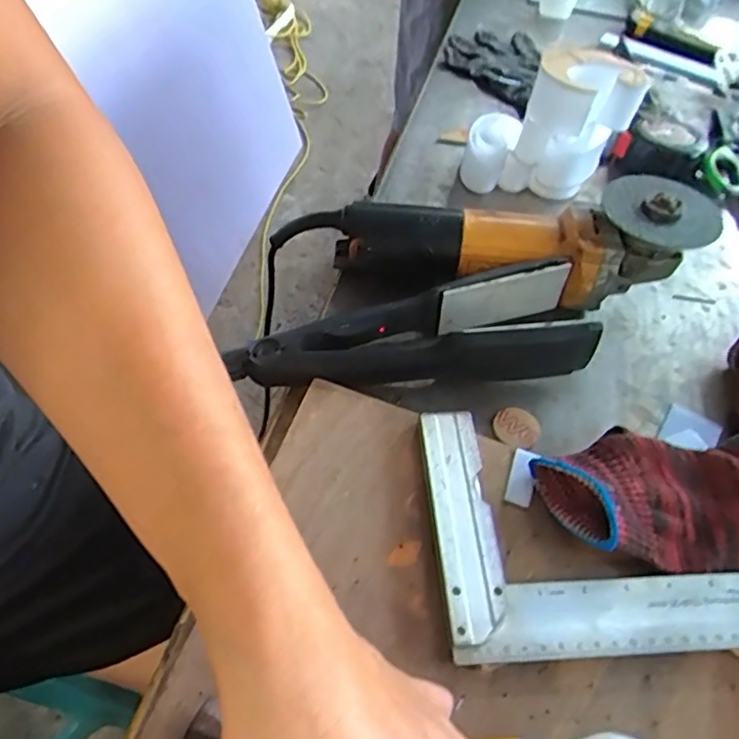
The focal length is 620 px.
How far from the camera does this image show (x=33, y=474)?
40.6cm

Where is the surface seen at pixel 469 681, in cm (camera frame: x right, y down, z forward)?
(5.3, 16.4, 32.8)

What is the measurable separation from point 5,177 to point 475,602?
297 millimetres

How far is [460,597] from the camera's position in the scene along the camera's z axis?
0.340 m

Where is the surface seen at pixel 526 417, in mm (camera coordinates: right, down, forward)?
(113, 34, 449)

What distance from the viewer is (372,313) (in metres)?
0.444

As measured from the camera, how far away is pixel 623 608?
0.349 m

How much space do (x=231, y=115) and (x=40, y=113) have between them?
1359 mm

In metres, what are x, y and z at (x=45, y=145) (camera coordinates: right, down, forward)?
(-0.121, -0.084, 0.233)

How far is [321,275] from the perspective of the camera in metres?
1.547

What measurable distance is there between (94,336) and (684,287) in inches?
20.44

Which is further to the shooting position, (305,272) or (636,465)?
(305,272)

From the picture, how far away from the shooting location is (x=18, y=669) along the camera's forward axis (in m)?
0.448

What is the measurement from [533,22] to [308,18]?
161.5 centimetres

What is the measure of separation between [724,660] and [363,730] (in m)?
0.246

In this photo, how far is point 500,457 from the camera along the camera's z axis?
0.415m

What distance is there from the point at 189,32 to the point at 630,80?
1129 mm

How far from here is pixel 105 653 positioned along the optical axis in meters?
0.462

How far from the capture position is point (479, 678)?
32.9 cm

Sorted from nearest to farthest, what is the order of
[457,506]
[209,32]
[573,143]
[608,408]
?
[457,506] → [608,408] → [573,143] → [209,32]

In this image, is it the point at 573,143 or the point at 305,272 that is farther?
the point at 305,272

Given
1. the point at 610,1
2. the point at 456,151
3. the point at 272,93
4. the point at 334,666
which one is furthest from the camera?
the point at 272,93

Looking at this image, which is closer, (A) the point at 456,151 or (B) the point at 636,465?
(B) the point at 636,465
